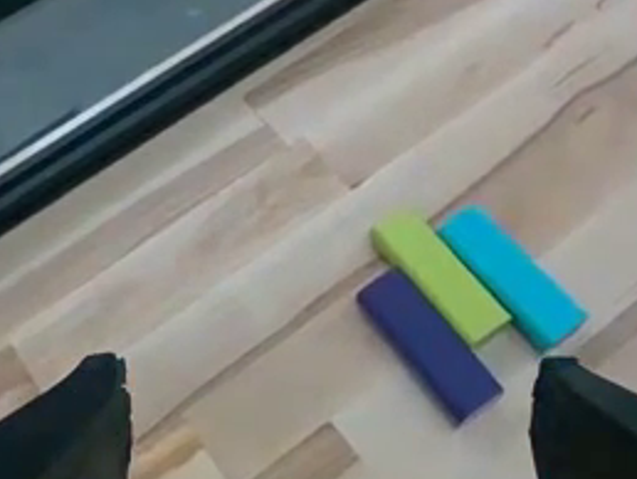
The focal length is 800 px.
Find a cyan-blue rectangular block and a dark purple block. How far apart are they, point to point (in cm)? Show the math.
Cyan-blue rectangular block: at (546, 317), depth ≈ 36.1 cm
Dark purple block: at (460, 381), depth ≈ 35.2 cm
Difference across the image ≈ 5.0 cm
Depth difference = 36.1 − 35.2 = 0.9 cm
Straight-line distance = √(difference across the image² + depth difference²) = √(5.0² + 0.9²) = 5.1 cm
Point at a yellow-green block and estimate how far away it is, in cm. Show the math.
Position in the image: (411, 245)
Edges: (385, 220), (495, 330)
Apparent size = √((495 − 385)² + (330 − 220)²) = 156 px
Physical size ≈ 7.4 cm
Distance from the camera = focal length × physical size / apparent size = 800 × 7.4 / 156 = 37.9 cm
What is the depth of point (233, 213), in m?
0.420
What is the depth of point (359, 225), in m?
0.409
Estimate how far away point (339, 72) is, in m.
0.454
